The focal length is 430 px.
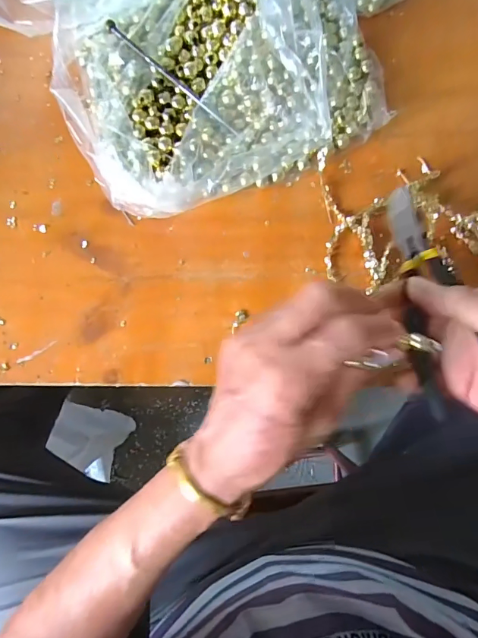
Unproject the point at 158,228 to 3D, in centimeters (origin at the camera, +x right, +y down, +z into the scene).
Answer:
(-6.9, -7.7, 36.7)

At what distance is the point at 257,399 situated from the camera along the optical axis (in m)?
0.212

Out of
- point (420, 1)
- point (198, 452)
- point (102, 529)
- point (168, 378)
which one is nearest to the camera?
point (198, 452)

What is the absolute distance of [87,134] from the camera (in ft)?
1.131

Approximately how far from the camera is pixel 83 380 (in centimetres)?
35.0

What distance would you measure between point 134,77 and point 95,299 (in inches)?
7.47

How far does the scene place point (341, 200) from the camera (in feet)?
1.217

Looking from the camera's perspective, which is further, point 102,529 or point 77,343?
point 77,343

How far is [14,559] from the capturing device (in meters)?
0.445

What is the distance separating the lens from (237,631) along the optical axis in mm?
281

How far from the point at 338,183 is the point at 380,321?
19.4cm

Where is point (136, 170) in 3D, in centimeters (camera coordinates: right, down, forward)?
(-8.4, -12.2, 35.2)

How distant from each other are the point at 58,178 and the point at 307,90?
230mm

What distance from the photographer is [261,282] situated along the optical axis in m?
0.357

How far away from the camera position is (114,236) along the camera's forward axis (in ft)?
1.217

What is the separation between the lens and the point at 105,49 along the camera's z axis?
0.365 metres

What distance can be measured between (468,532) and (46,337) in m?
0.431

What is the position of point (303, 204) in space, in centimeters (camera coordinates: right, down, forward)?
(5.6, -9.8, 36.5)

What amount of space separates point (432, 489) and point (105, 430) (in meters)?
0.617

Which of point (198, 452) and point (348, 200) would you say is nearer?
point (198, 452)

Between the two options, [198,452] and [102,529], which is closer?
[198,452]

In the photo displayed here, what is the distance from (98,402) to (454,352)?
0.800 m

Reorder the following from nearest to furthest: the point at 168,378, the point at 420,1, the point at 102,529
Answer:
the point at 102,529 < the point at 168,378 < the point at 420,1
